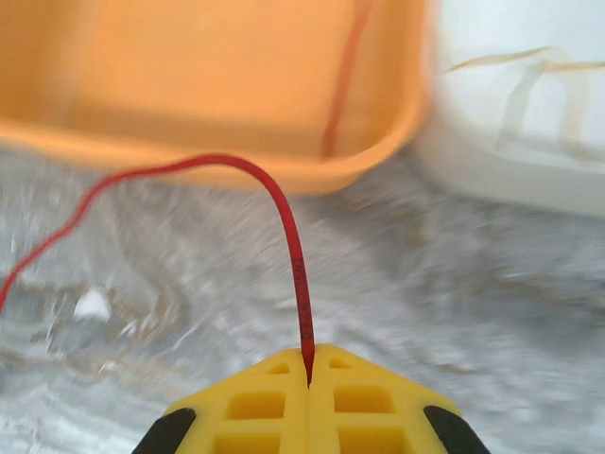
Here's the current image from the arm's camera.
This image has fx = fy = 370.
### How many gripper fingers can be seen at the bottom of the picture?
Two fingers

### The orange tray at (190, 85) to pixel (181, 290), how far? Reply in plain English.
From the orange tray at (190, 85) to pixel (181, 290) it is 13.9 cm.

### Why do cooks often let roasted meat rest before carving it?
Resting helps the meat hold on to its juices when it is cut.

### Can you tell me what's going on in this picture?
A yellow gripper is holding a thin red strand above a grey marbled surface, with an orange container and a white container behind it.

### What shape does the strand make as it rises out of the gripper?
It bends over in a curved arch and then trails off to the left.

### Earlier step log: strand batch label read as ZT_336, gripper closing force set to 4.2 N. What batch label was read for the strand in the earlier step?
ZT_336

